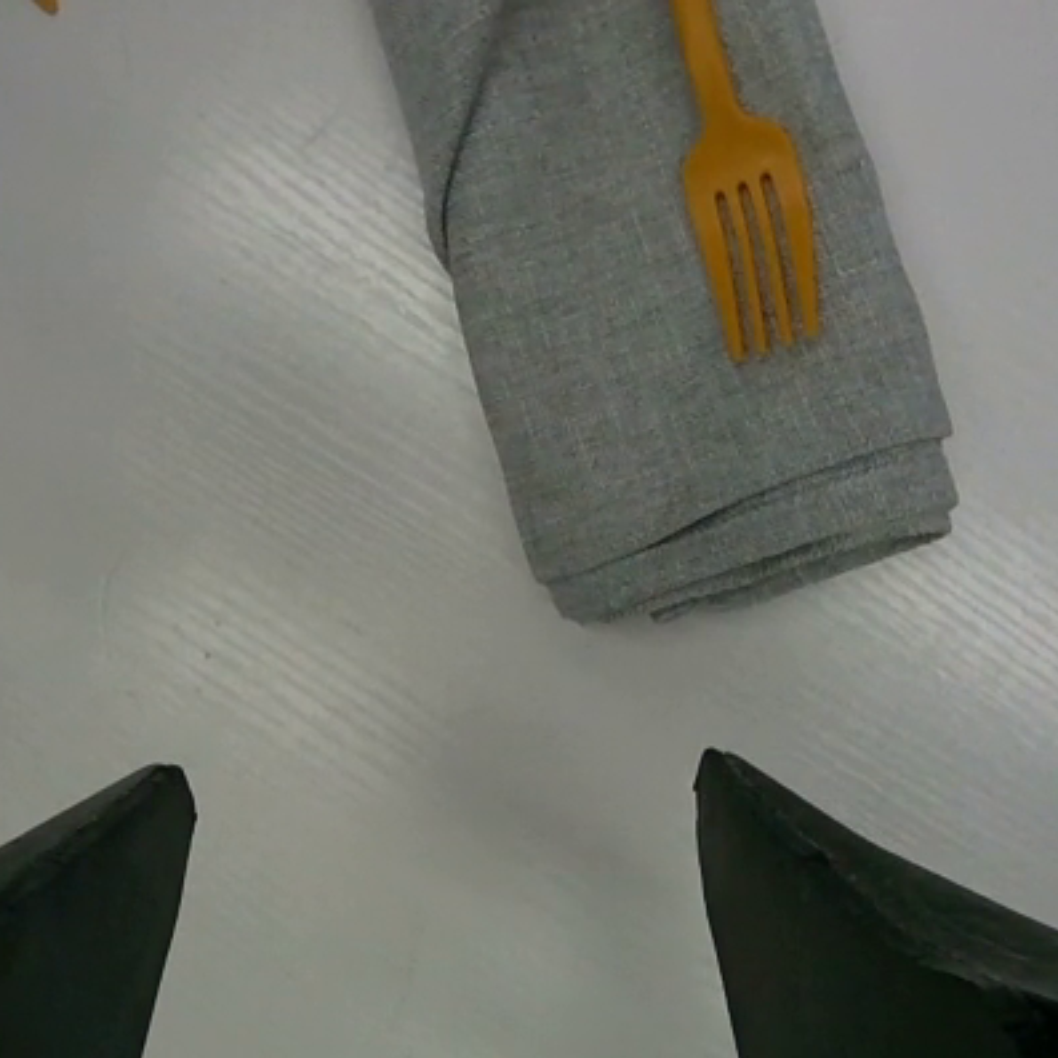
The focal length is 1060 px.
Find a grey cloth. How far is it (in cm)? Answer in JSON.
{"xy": [680, 478], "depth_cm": 21.5}
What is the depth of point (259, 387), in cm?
24.8
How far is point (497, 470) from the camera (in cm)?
24.3
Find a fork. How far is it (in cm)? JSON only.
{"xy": [747, 193], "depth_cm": 21.4}
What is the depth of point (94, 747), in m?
0.267
